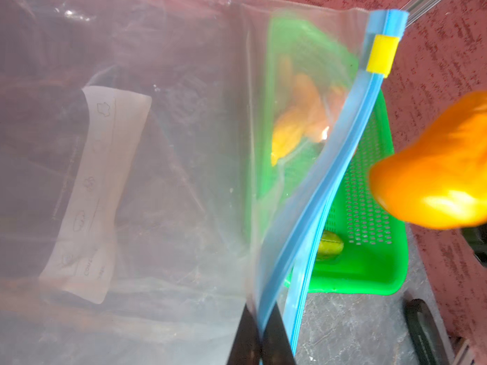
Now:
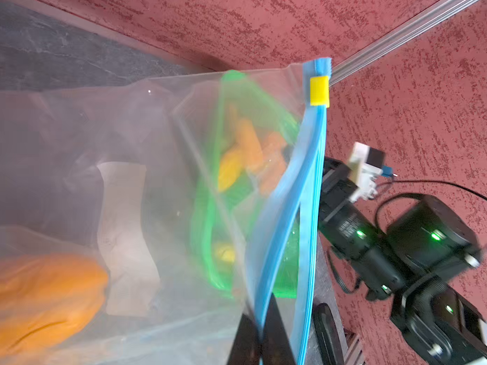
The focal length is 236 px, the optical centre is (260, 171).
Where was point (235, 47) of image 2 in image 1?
out of view
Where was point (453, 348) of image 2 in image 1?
moved
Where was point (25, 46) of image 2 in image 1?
[59, 17]
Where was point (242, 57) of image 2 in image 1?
[295, 0]
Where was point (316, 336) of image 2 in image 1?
[411, 340]
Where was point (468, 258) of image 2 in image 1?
moved
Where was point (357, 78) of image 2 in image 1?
[455, 0]
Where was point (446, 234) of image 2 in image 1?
moved
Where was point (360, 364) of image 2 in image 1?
out of view
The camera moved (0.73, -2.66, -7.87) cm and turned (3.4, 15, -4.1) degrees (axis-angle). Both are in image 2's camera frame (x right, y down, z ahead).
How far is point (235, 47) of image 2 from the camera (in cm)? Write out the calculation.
In image 1: out of view, so can't triangulate
Depth ≈ 51.2 cm
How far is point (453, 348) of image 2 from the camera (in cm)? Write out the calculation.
In image 1: it moved, so can't triangulate
Depth ≈ 23.7 cm
